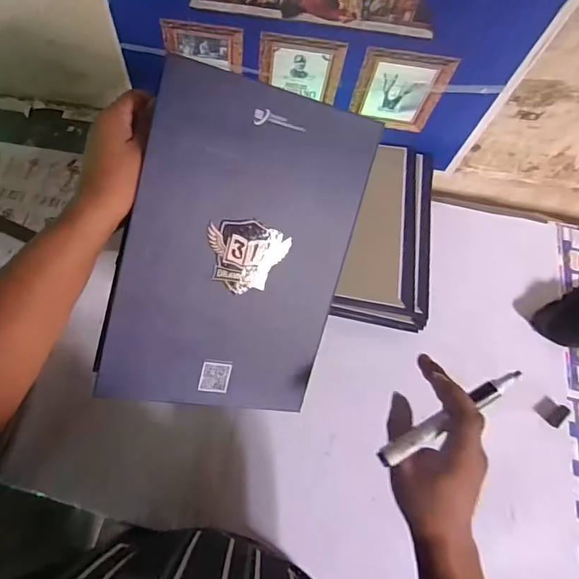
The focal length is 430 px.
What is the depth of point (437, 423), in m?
0.36
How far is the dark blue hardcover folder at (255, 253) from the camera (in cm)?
40.1
